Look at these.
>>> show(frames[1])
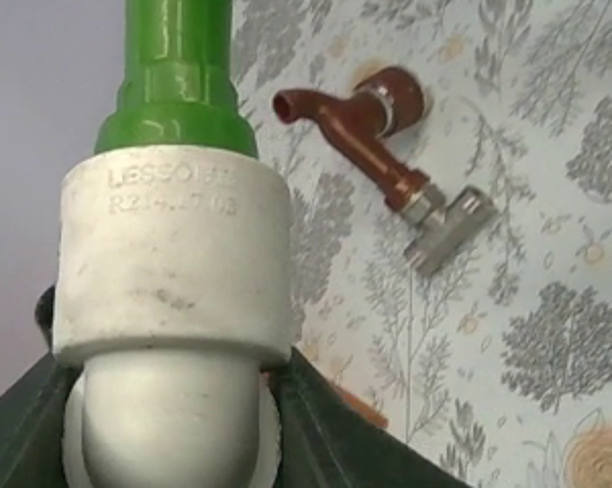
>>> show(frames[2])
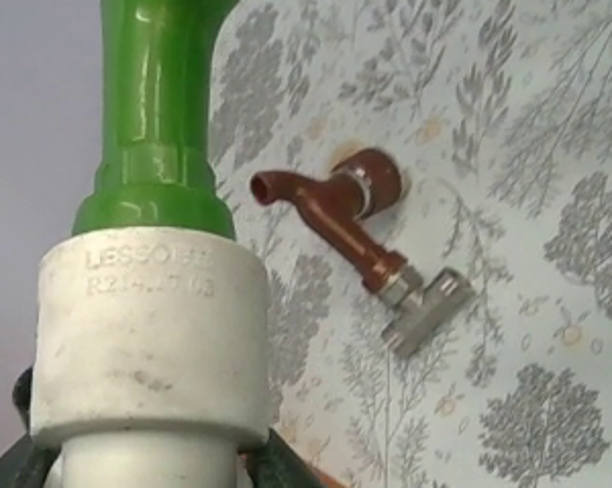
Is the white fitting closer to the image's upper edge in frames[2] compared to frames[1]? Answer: No
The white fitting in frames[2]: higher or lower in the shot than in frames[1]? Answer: Lower
